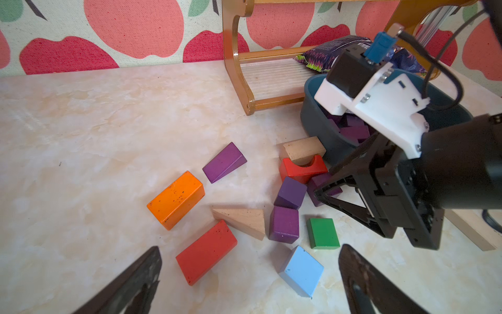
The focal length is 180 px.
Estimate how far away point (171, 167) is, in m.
0.261
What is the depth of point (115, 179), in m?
0.244
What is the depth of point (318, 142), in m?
0.267
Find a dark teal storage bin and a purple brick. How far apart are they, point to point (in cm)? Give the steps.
Dark teal storage bin: pixel (338, 146), depth ≈ 23.9 cm
Purple brick: pixel (230, 158), depth ≈ 25.4 cm
Offset in the image plane ≈ 14.9 cm
Depth offset = 25.4 - 23.9 = 1.5 cm
Straight-line distance = √(offset in the image plane² + depth offset²) = √(14.9² + 1.5²) = 15.0 cm
